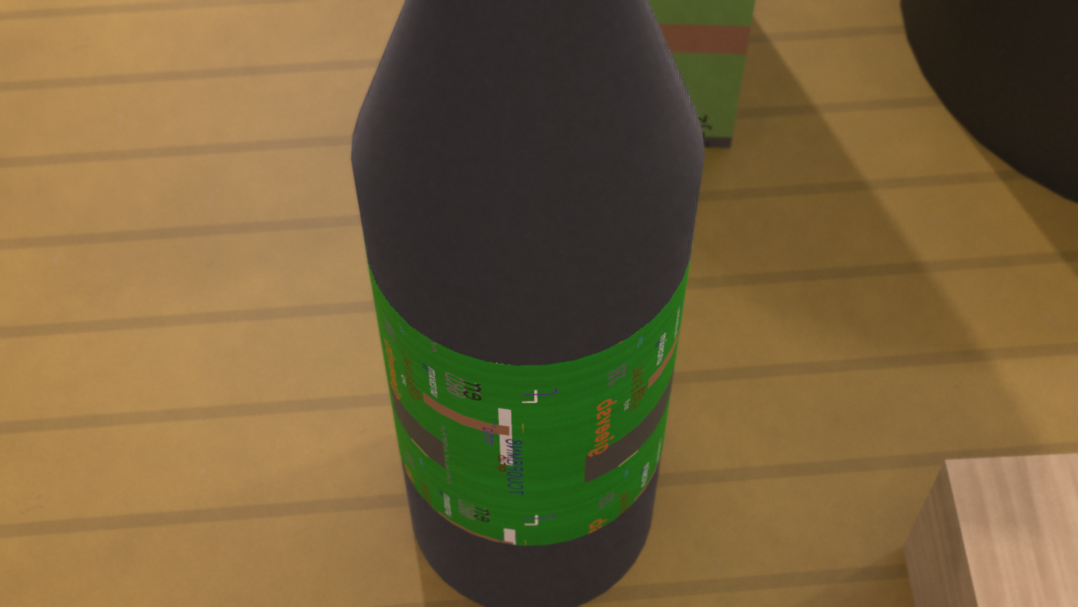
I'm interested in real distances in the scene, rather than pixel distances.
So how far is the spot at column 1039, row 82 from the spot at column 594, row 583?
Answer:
~17.8 cm
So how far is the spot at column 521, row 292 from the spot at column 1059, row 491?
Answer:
~14.7 cm
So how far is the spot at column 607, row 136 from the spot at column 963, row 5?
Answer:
~22.0 cm
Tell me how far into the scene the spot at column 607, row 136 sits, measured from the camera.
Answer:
It's roughly 22.7 cm from the lens.
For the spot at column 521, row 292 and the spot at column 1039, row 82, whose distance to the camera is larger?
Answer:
The spot at column 1039, row 82 is further away.
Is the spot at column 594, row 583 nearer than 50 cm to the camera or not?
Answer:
yes
